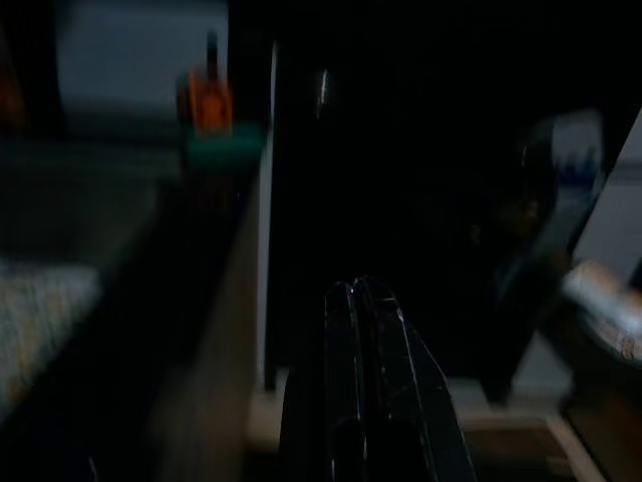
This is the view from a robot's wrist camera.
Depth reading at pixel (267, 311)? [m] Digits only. 1.069
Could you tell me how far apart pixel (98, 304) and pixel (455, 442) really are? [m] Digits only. 0.269
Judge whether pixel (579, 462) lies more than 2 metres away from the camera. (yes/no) No.
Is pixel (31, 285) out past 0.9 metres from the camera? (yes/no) No.
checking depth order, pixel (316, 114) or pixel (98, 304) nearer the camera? pixel (98, 304)
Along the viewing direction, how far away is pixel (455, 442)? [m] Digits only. 0.063
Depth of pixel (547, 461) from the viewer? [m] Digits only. 0.985
